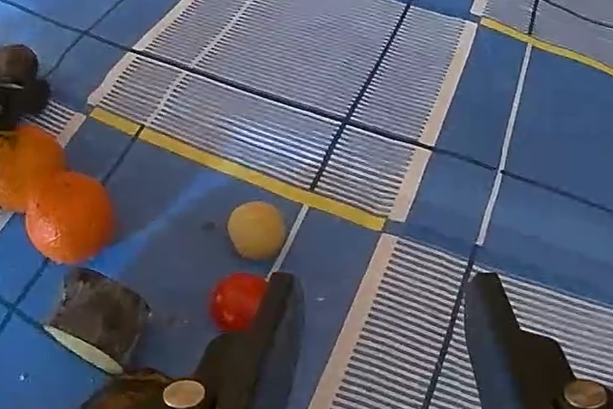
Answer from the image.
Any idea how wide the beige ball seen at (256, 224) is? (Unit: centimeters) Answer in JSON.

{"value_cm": 2.4}

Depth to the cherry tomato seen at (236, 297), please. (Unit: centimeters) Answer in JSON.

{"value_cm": 19.6}

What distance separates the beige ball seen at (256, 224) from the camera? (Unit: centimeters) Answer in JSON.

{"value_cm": 22.1}

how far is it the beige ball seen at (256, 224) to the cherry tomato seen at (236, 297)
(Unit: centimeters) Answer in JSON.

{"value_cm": 3.5}

